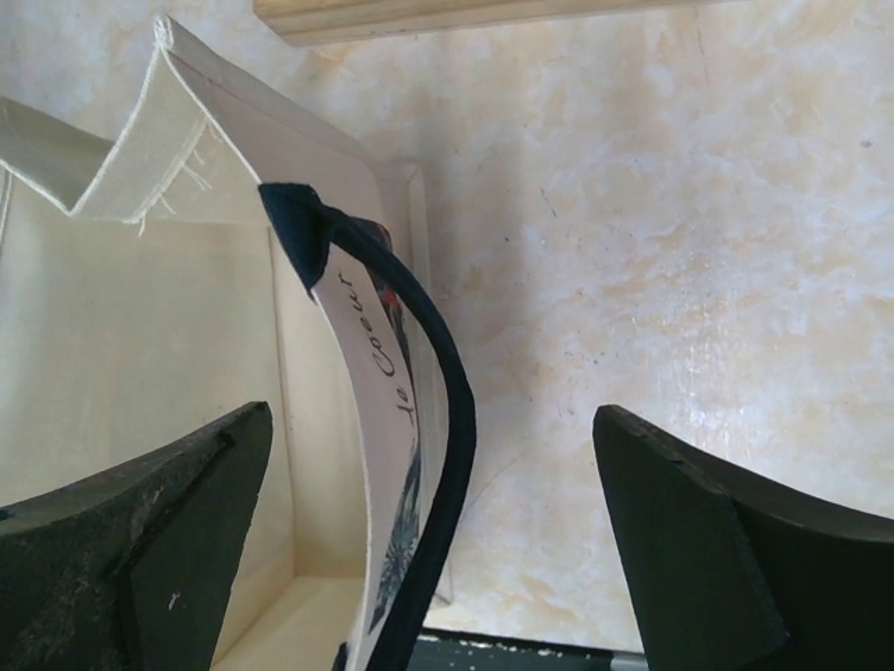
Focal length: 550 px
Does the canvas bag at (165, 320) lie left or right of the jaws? left
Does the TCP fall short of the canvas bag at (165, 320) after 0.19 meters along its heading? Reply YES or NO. NO.
